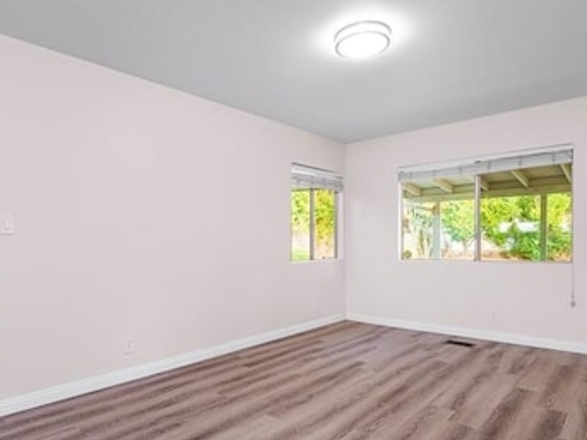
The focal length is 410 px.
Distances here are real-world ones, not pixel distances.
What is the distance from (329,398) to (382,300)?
2819 millimetres

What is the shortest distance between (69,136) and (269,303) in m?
2.77

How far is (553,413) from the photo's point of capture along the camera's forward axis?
289 centimetres

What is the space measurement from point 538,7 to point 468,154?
248 centimetres

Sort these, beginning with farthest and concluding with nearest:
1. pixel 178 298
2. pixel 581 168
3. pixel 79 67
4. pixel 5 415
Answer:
pixel 581 168 > pixel 178 298 > pixel 79 67 > pixel 5 415

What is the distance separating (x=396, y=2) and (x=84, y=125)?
2336 millimetres

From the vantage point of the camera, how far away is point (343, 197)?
6.08 m

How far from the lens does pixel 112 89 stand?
327 centimetres

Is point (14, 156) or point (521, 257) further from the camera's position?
point (521, 257)

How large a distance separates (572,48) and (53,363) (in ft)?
14.6

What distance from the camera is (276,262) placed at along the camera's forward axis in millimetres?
4901

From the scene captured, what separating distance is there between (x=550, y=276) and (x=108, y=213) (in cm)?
445

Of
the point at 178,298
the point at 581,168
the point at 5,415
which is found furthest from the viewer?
the point at 581,168

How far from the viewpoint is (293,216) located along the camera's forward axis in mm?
5268

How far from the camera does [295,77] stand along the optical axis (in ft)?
12.1

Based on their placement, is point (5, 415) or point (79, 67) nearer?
point (5, 415)

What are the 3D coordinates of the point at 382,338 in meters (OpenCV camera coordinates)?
(0.99, 1.39, 4.91)

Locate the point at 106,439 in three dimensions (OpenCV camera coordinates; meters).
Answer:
(-1.11, 1.30, 2.28)

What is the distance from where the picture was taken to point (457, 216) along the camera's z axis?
17.5 feet

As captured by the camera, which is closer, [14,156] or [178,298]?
[14,156]

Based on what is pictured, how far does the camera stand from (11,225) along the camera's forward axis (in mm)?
2640

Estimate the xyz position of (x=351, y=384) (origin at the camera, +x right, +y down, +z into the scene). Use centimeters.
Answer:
(44, 132, 333)

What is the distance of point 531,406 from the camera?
3000 millimetres
